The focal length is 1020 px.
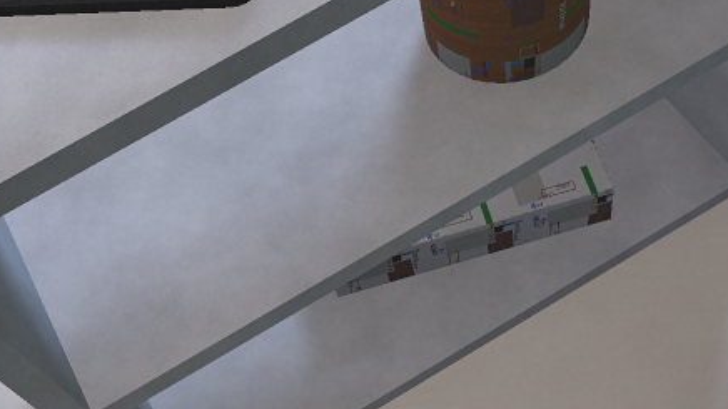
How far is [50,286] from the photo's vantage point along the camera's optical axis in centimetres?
50.4

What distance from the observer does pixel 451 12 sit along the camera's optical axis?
1.587 ft

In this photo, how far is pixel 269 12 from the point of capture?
34.9 centimetres

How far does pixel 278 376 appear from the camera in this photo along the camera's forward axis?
2.095ft

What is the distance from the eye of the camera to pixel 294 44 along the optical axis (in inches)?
13.94

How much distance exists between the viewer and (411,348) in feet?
2.081

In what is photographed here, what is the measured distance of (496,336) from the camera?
643mm

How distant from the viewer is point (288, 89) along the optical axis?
544 millimetres

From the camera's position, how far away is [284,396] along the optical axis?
0.631 m

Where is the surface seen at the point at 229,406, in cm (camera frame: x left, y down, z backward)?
(8.5, 12.8, -63.3)
